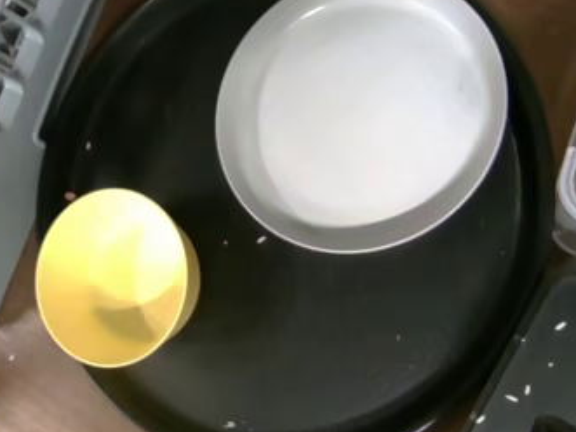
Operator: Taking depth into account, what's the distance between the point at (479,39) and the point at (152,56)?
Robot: 9.5 inches.
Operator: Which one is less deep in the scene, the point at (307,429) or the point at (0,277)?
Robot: The point at (307,429).
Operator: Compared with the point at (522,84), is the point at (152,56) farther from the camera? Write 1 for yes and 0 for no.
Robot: 1
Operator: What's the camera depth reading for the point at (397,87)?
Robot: 15.1 inches.
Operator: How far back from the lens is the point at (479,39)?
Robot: 14.1 inches.
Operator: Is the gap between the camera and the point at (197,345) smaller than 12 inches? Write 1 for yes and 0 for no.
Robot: 0
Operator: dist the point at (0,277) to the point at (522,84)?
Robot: 16.0 inches.
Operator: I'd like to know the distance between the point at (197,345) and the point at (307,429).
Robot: 3.8 inches.
